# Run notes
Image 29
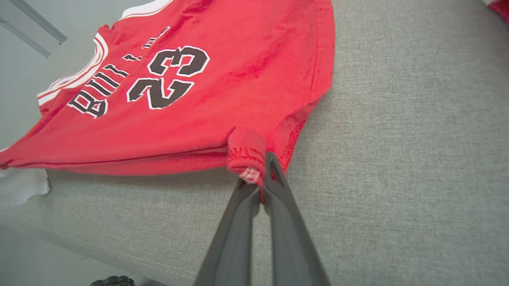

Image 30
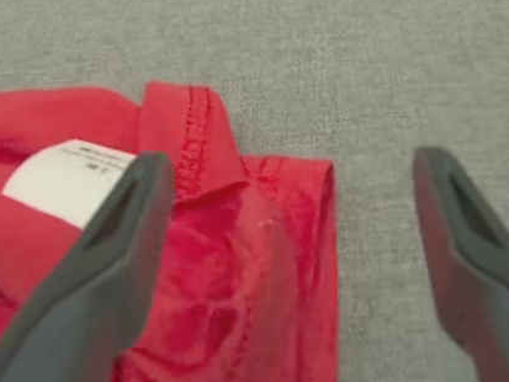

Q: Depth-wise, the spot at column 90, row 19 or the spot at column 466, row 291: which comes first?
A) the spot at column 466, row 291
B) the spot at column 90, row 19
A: A
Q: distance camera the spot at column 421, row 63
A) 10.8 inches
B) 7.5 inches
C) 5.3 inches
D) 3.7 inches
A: B
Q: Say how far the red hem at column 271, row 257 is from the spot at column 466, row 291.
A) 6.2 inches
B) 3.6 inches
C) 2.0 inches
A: C
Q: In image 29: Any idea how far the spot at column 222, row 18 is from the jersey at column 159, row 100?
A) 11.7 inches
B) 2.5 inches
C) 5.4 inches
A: C
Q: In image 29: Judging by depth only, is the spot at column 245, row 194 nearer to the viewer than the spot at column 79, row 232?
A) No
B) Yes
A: B
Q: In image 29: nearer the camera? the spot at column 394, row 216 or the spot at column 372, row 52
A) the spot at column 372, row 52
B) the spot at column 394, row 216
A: B
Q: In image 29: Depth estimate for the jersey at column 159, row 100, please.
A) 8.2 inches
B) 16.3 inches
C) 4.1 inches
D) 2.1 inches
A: A
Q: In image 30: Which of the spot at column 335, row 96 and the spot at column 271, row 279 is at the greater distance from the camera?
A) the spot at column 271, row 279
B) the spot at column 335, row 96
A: B
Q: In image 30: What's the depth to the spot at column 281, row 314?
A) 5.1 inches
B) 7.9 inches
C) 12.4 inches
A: A
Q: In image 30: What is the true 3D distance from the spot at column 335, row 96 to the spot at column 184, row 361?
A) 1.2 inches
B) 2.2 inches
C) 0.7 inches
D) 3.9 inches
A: D
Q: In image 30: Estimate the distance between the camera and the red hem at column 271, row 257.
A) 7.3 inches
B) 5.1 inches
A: B
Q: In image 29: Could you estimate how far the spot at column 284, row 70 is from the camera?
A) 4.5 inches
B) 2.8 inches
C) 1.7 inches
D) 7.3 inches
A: D
